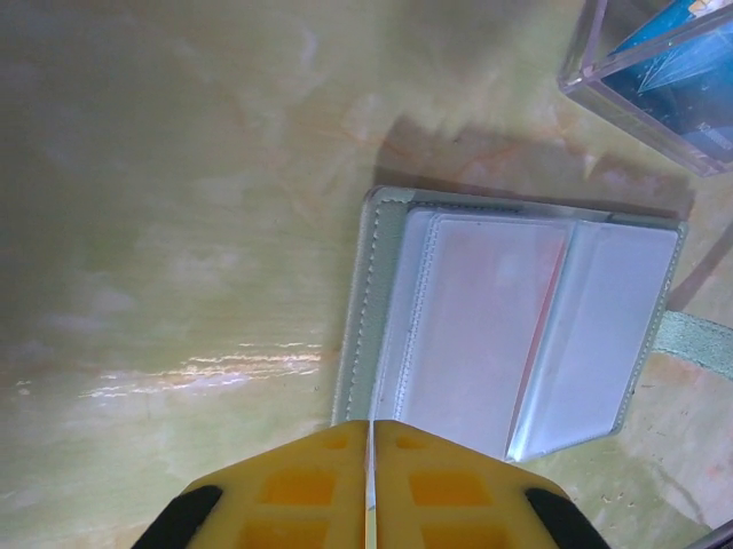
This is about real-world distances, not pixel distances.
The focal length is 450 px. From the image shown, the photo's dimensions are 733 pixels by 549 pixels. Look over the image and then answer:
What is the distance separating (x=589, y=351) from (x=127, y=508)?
163 millimetres

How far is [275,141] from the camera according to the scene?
0.10m

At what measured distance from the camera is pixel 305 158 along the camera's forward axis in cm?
10.7

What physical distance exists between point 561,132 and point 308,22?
3.51 inches

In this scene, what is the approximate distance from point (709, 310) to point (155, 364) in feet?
0.87

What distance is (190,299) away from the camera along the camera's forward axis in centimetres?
10.4

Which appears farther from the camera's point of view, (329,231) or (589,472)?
(589,472)

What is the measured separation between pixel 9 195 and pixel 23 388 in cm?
4.0

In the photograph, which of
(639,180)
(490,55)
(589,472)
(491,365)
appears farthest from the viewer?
(589,472)

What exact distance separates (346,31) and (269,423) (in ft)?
0.34

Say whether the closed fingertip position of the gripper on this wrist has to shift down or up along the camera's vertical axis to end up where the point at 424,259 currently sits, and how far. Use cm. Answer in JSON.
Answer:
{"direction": "up", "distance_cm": 3.4}

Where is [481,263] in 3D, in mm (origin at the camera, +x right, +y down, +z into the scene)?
(34, -3, 132)

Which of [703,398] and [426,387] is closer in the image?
[426,387]

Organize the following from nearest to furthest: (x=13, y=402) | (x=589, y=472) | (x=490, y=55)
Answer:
(x=13, y=402)
(x=490, y=55)
(x=589, y=472)

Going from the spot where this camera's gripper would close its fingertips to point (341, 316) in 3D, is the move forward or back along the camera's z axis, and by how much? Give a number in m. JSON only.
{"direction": "forward", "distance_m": 0.030}

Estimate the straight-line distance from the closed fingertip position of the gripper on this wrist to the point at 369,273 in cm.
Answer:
4.0

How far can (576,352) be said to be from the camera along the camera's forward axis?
0.562 ft

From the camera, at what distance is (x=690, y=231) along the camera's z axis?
0.662 feet

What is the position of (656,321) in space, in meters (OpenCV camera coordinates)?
(0.129, 0.021, 0.198)

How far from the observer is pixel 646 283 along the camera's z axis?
0.18 metres

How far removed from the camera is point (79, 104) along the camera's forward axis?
8.3 cm

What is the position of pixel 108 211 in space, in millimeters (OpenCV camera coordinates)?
(-52, -13, 90)

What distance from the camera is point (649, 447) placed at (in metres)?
0.25

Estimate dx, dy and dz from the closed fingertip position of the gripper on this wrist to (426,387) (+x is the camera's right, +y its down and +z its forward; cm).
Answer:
(1.7, 0.5, 4.2)

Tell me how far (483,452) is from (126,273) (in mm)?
132

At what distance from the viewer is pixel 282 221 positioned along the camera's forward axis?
0.357 ft
